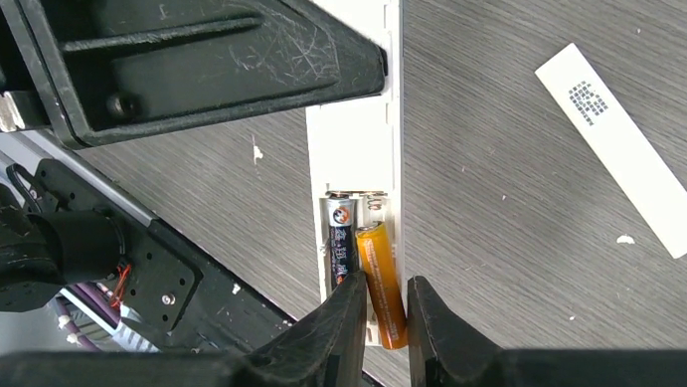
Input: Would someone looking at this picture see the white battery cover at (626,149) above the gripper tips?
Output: yes
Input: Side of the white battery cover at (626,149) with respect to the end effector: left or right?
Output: right
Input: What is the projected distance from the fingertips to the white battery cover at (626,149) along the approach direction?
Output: 13.5 cm
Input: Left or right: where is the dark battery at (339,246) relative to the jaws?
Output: left
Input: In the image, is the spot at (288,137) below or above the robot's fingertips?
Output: above
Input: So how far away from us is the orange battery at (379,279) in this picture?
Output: 14.0 cm
